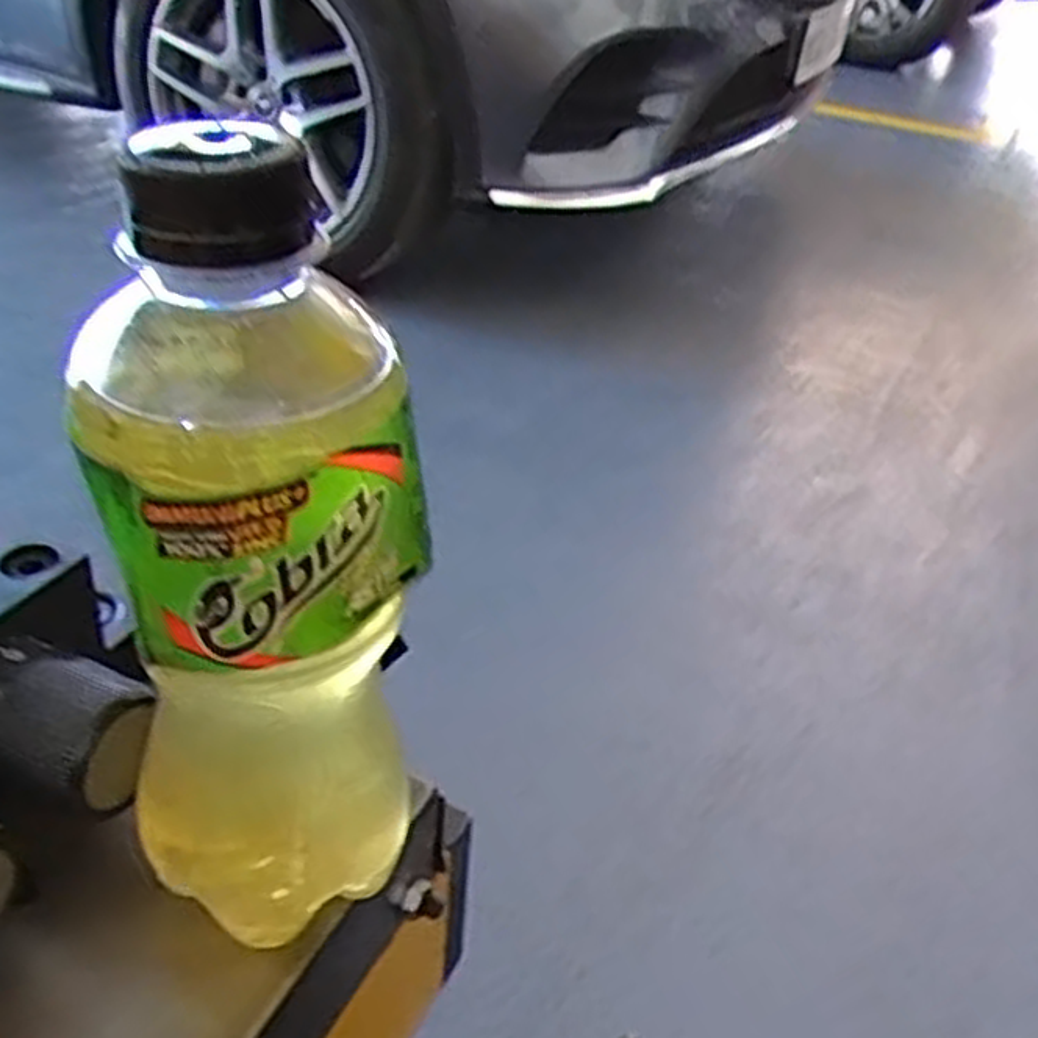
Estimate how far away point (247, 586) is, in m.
0.181
